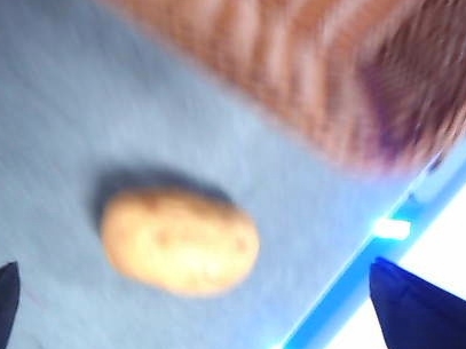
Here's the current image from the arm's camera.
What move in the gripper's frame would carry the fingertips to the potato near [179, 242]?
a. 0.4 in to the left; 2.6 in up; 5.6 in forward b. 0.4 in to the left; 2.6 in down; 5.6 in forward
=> b
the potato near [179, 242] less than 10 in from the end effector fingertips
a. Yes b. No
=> a
